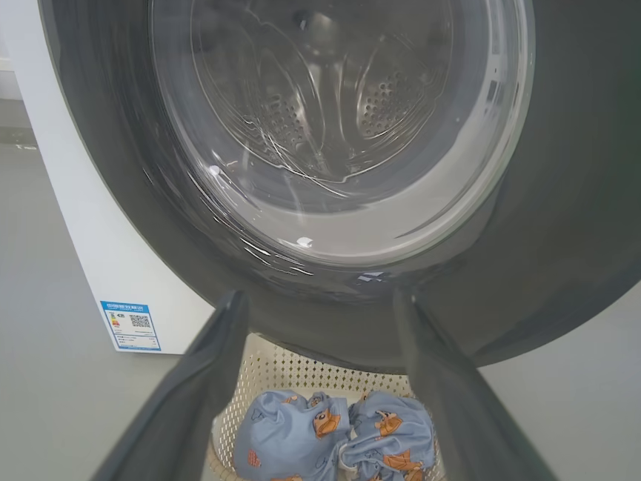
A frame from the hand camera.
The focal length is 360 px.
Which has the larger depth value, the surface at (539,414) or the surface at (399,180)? It would be the surface at (539,414).
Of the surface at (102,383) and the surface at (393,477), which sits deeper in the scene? I think the surface at (102,383).
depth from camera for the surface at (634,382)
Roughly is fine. 0.63 m, roughly.
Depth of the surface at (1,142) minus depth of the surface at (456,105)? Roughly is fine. The surface at (1,142) is 0.74 m farther back.
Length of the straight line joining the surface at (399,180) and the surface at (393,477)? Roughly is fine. It comes to 0.34 m.
